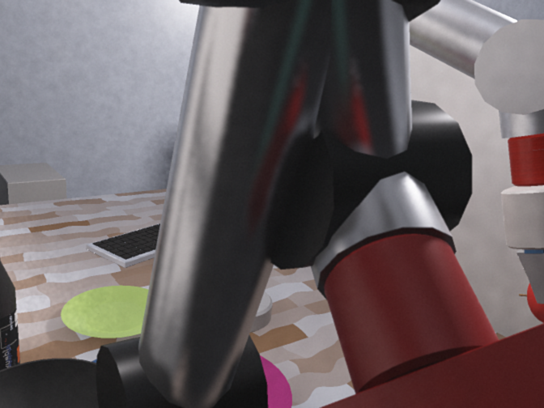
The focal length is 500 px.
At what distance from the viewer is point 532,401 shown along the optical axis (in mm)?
190

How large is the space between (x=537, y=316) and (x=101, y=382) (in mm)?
462

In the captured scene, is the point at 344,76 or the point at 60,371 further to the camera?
the point at 60,371

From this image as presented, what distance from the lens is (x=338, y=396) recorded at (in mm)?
690

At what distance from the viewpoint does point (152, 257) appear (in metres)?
1.062

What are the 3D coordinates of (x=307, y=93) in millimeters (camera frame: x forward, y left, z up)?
(234, -16, 52)

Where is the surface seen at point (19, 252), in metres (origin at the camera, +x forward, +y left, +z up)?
(1.031, 0.533, -0.101)

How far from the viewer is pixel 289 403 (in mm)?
633

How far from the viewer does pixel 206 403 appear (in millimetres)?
363

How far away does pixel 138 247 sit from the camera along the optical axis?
107.3 centimetres

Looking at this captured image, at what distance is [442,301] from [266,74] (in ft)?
0.420

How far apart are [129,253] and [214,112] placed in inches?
33.61

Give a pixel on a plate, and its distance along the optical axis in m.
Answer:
[107,312], 0.827 m

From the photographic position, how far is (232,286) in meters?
0.296

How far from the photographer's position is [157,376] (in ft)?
1.139

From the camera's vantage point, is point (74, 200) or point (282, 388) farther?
point (74, 200)

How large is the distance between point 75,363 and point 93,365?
0.024 metres

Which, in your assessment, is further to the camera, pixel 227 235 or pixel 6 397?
pixel 6 397
